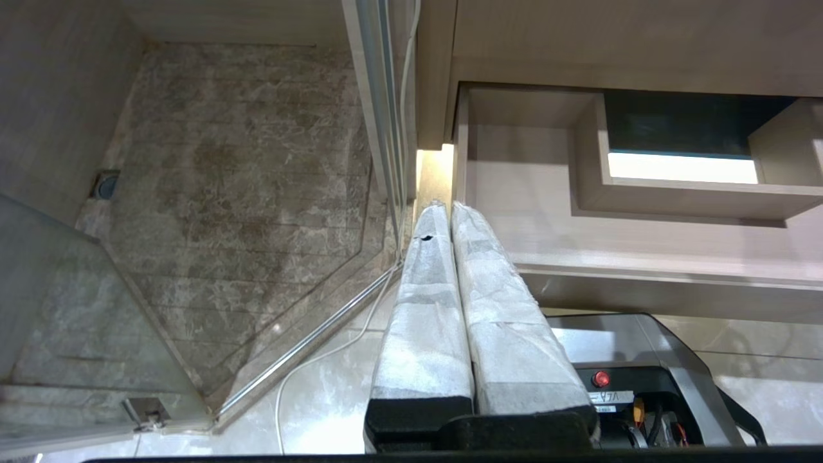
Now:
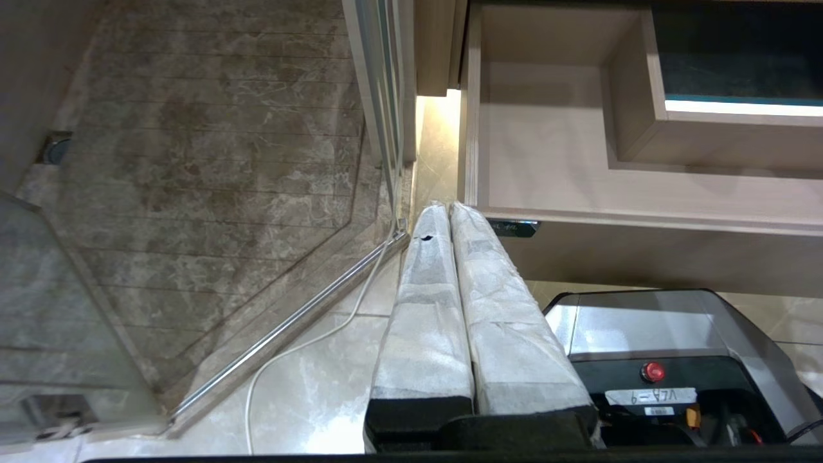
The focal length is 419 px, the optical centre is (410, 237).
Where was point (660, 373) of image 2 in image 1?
[605, 380]
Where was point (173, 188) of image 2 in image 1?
[208, 221]
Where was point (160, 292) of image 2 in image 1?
[201, 312]
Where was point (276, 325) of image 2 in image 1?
[300, 339]
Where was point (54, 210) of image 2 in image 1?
[108, 240]
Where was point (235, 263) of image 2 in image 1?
[264, 287]
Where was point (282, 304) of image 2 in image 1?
[304, 321]
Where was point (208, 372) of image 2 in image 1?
[245, 378]
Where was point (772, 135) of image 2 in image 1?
[695, 194]
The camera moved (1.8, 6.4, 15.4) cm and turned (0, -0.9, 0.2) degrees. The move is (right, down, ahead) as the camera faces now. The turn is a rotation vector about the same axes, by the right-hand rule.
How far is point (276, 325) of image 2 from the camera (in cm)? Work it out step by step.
In image 1: (300, 339)
Lens distortion: small
With the camera's turn undone = (300, 339) rotated by (0, 0.9, -0.2) degrees = (307, 339)
Parallax in x = 307 - 276 = 31 px
Pixels from centre = 307 - 410 = -103 px
Depth = (focal length × move right - pixels from centre × move ahead) / parallax = (419 × 1.8 - (-103) × 15.4) / 31 = (754.2 - (-1586.2)) / 31 = 2340.4 / 31 = 75.5 cm
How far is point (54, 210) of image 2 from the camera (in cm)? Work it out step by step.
In image 1: (108, 240)
Lens distortion: small
With the camera's turn undone = (108, 240) rotated by (0, 0.9, -0.2) degrees = (118, 241)
Parallax in x = 118 - 54 = 64 px
Pixels from centre = 118 - 410 = -292 px
Depth = (focal length × move right - pixels from centre × move ahead) / parallax = (419 × 1.8 - (-292) × 15.4) / 64 = (754.2 - (-4496.8)) / 64 = 5251 / 64 = 82.0 cm
